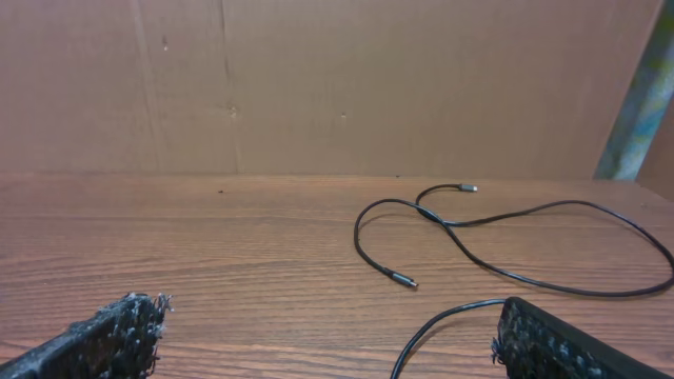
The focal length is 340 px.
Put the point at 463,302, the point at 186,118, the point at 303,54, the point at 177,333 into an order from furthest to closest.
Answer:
the point at 186,118 > the point at 303,54 > the point at 463,302 > the point at 177,333

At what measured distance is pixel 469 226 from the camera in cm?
47.6

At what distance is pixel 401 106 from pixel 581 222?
32.2 centimetres

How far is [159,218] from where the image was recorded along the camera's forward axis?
1.608 ft

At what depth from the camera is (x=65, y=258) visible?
406 mm

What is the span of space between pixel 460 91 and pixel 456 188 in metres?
0.165

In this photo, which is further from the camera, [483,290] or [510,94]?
[510,94]

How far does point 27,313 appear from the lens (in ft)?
1.082

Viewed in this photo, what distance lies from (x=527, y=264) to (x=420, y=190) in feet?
0.708

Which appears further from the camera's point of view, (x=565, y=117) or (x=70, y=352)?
(x=565, y=117)

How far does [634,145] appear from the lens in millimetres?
603

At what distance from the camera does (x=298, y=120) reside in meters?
0.598

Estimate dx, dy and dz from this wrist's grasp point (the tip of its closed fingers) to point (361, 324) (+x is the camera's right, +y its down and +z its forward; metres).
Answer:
(0.026, 0.094, 0.227)

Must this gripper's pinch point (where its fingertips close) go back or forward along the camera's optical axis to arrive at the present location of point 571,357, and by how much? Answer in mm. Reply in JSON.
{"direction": "back", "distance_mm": 28}

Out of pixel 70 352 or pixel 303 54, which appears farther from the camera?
pixel 303 54

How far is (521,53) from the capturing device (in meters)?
0.542

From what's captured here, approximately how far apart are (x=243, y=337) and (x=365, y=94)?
42.0cm

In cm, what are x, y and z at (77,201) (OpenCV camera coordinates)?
(-40.5, 2.2, 53.5)

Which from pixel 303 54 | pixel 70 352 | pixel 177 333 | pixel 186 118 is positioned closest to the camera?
pixel 70 352

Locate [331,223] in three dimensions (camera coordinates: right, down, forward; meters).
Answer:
(-0.004, 0.050, 0.481)

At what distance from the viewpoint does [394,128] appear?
1.968ft

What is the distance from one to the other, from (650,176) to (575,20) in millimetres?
309

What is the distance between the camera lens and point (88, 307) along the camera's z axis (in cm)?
33.6

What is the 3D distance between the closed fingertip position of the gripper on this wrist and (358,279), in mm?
293

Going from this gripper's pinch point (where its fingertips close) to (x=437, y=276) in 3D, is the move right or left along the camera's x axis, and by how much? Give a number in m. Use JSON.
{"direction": "right", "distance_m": 0.117}

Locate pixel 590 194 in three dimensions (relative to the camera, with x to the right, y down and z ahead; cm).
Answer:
(43.3, 1.1, 57.2)

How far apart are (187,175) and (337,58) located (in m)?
0.342
